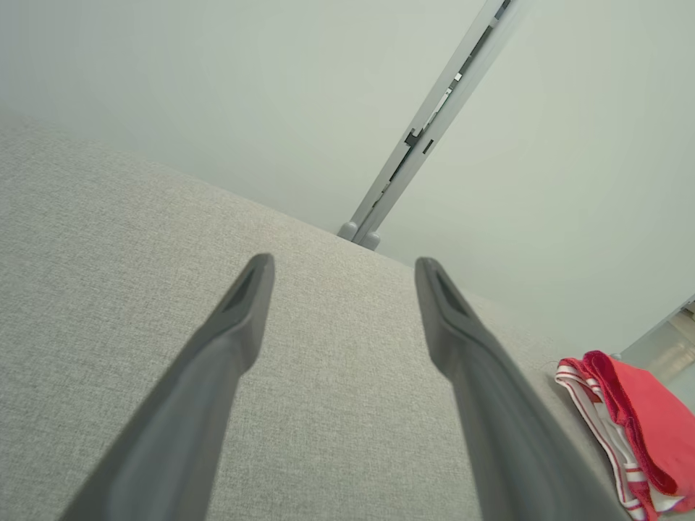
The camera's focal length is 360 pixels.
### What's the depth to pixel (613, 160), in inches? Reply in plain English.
It's 34.0 in away.

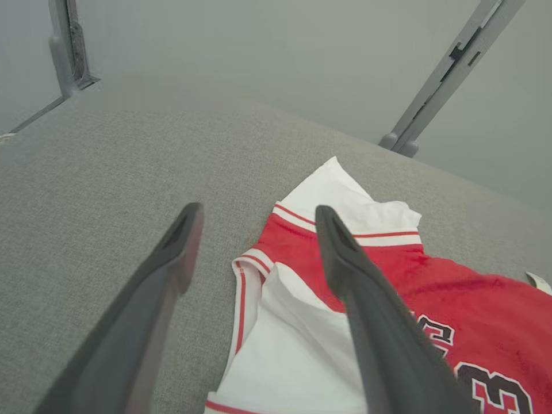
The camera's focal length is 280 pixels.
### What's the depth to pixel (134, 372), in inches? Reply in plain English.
It's 2.1 in away.

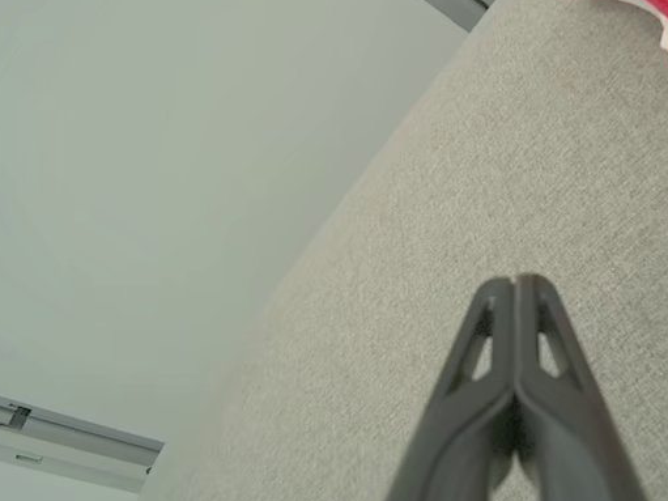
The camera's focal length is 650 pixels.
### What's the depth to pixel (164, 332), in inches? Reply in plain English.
It's 46.6 in away.

